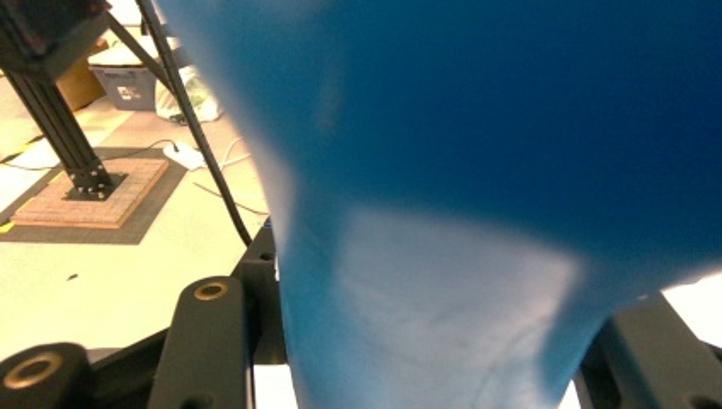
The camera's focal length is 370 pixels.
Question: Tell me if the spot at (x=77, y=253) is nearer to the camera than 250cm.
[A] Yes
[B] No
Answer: [A]

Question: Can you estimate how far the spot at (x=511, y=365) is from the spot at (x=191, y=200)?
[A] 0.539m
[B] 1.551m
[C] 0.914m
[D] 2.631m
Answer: [B]

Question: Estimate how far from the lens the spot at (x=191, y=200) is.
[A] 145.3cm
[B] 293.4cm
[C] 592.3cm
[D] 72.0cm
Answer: [A]

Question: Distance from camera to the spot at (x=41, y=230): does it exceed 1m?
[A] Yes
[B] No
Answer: [A]

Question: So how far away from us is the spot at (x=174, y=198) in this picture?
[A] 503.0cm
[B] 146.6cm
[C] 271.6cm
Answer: [B]

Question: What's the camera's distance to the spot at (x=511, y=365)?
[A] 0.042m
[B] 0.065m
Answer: [B]

